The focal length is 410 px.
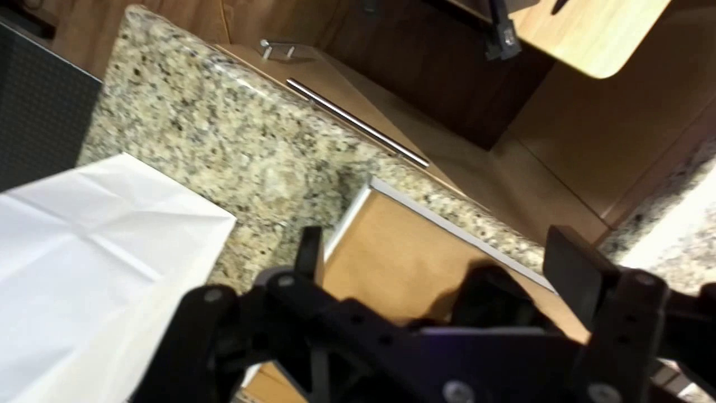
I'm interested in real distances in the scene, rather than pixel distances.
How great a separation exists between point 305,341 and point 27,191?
0.355 m

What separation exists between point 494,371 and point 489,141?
120.4 centimetres

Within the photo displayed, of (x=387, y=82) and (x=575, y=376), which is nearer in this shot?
(x=575, y=376)

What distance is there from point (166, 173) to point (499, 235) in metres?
0.375

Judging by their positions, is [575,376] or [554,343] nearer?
[575,376]

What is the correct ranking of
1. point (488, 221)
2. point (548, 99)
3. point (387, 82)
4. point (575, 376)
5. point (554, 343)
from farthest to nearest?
point (387, 82) > point (548, 99) > point (488, 221) > point (554, 343) > point (575, 376)

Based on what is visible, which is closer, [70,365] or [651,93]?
[70,365]

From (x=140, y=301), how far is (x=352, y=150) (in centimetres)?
23.7

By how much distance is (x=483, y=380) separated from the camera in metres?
0.076

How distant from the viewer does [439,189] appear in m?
0.435

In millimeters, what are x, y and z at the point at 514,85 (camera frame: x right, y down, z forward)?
(438, -332, 1166)

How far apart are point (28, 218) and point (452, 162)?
0.566 metres

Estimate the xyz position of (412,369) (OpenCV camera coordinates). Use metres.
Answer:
(0.009, 0.030, 0.074)

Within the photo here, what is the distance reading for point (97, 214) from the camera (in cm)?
35.2

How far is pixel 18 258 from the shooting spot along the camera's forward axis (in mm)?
283

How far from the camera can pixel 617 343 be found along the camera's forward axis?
0.083 m

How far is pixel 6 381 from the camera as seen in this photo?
225 mm

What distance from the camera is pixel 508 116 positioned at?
3.908 feet

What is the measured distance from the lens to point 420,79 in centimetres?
118.7

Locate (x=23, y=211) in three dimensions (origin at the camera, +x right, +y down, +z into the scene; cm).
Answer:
(-26.0, 0.7, 31.7)

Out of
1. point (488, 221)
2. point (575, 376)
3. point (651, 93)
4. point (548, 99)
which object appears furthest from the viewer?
point (548, 99)

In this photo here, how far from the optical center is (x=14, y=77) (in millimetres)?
1263

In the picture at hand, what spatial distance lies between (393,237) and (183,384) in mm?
386
